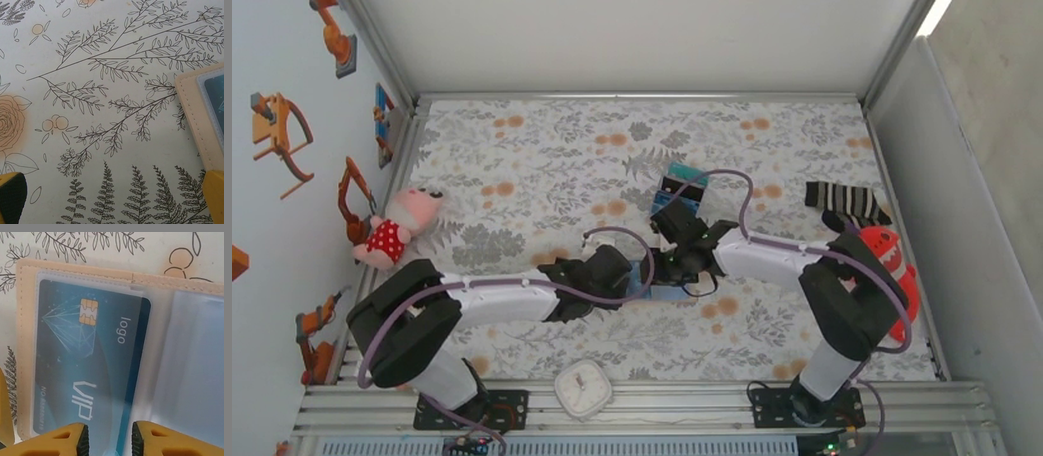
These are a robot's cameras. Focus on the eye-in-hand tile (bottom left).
How far forward, along the gripper's axis, is the blue credit card at pixel (90, 357) from the tips of the jaws? Use centimeters. Roughly is fine. Just the number. 3
What distance along the pointing axis separates the jaws from the card holder at pixel (28, 351)? Use centimeters. Roughly is fine. Just the number. 5
Are the gripper and the blue credit card at pixel (90, 357) aligned to within 3 centimeters? Yes.
